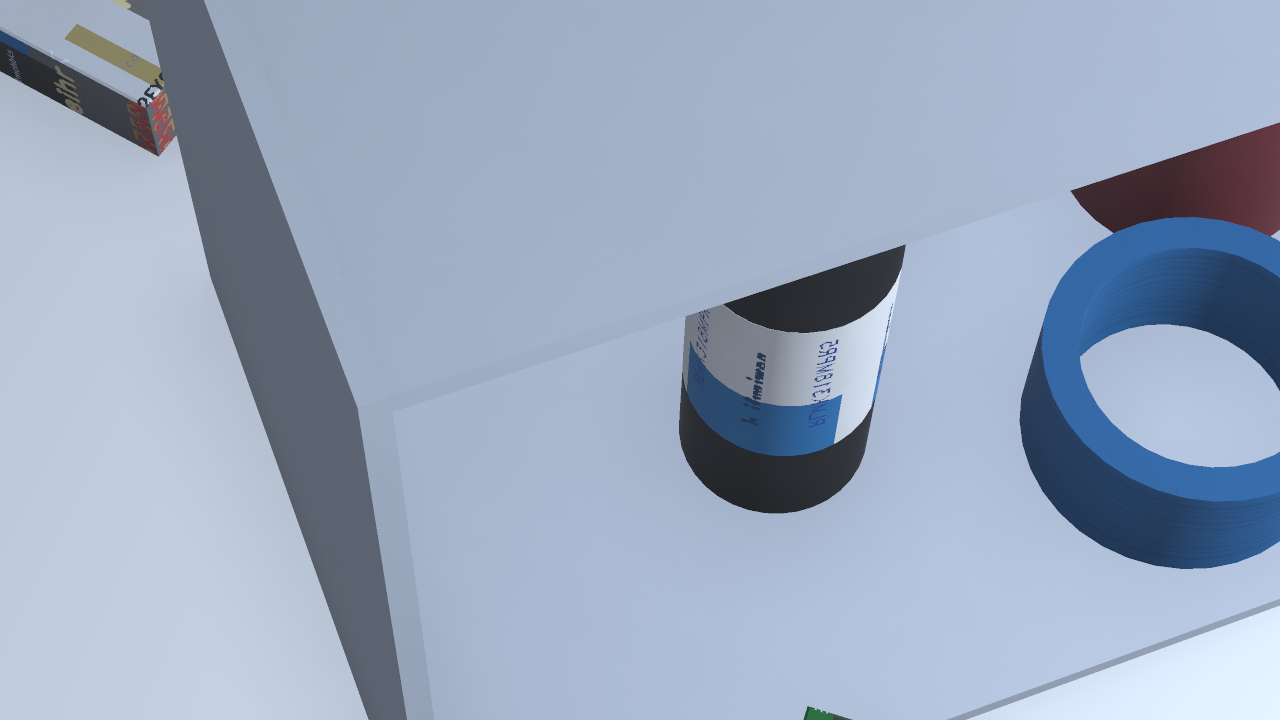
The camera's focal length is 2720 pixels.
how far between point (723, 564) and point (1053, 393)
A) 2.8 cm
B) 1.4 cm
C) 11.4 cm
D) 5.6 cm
C
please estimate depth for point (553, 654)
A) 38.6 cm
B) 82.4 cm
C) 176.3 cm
B
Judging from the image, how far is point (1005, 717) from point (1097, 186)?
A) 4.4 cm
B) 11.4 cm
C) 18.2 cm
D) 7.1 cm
C
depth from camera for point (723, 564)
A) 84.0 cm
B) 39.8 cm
A
